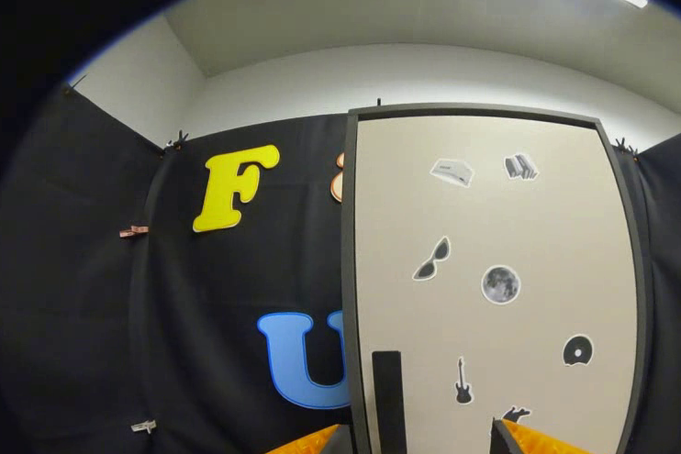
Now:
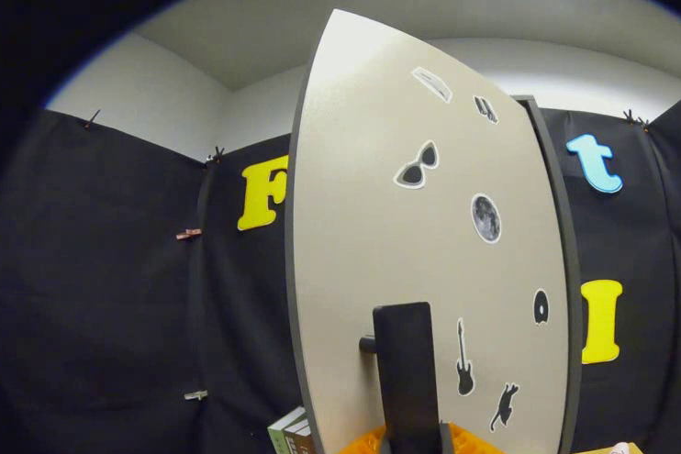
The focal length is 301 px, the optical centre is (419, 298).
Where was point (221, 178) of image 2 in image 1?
[179, 168]
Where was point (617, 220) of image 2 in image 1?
hidden
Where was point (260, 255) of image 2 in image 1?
[217, 262]
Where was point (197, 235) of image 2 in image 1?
[143, 233]
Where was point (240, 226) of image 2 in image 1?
[197, 226]
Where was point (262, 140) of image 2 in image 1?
[231, 129]
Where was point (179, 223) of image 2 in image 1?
[125, 217]
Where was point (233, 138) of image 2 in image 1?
[200, 125]
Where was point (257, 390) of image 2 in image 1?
[212, 420]
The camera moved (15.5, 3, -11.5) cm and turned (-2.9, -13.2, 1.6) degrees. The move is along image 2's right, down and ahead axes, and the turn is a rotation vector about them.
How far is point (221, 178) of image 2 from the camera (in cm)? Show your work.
Match in image 1: (179, 168)
Lens distortion: too large to triangulate
Estimated depth ≈ 97.2 cm
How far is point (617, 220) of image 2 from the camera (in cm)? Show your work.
Match in image 1: hidden, so can't triangulate
Estimated depth ≈ 82.7 cm
